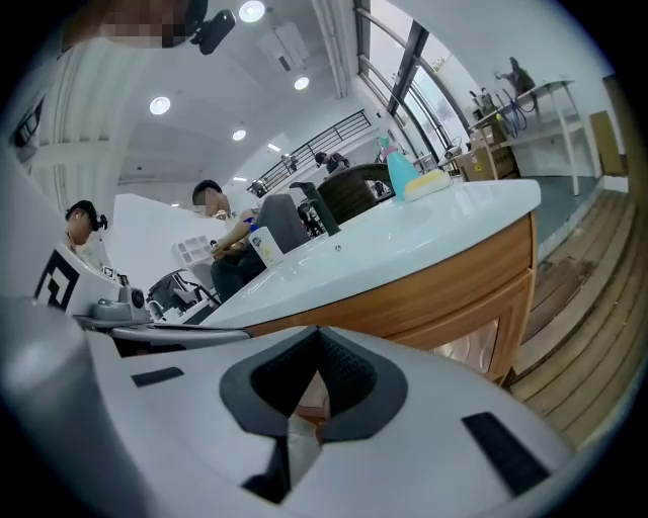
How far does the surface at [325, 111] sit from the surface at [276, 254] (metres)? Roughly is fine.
7.04

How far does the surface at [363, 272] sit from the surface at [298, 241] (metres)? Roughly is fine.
0.97

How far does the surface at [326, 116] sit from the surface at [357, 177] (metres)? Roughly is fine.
6.59

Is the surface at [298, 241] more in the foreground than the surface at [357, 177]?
no

